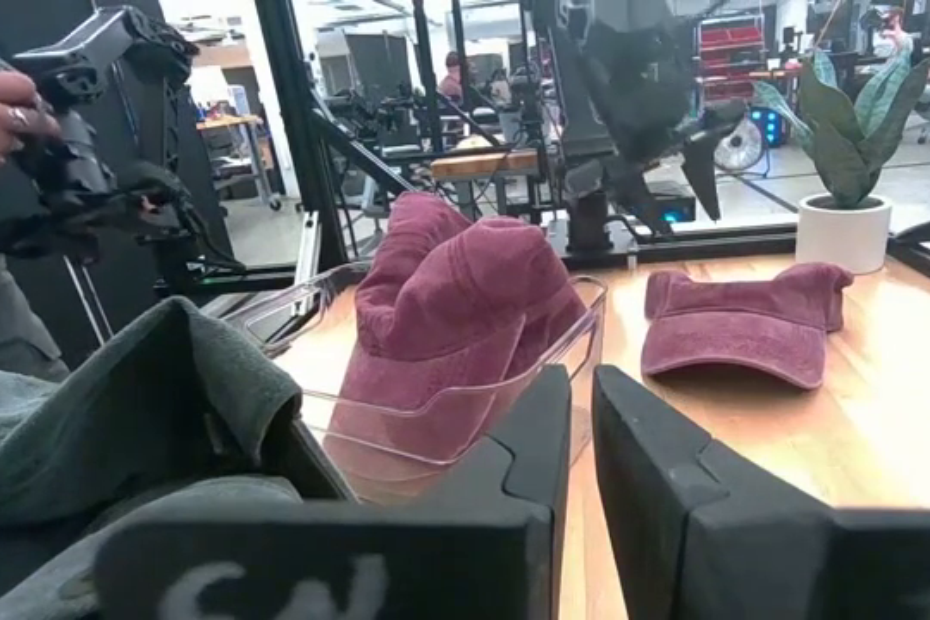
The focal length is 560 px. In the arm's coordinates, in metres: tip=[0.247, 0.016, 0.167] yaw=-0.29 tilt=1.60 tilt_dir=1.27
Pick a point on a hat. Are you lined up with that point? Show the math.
Hat: pixel (748, 324)
Going straight down, the gripper lands: below the picture
Gap right in the picture ~ 0.164 m
Gap up in the picture ~ 0.330 m
Picture right, in the arm's axes = (cos(yaw), sin(yaw)) = (cos(-0.29), sin(-0.29)) = (0.958, -0.286)
Picture up, in the arm's axes = (-sin(yaw), cos(yaw)) = (0.286, 0.958)
Move = gap right * picture right + gap up * picture up = 0.164 * (0.958, -0.286) + 0.330 * (0.286, 0.958) = (0.251, 0.269) m
Goal = tip + move = (0.247, 0.016) + (0.251, 0.269) = (0.498, 0.285) m
Length of the move = sqrt(0.251**2 + 0.269**2) = 0.368 m
Lined up (within 0.02 m)? 0.368 >= 0.02, so no
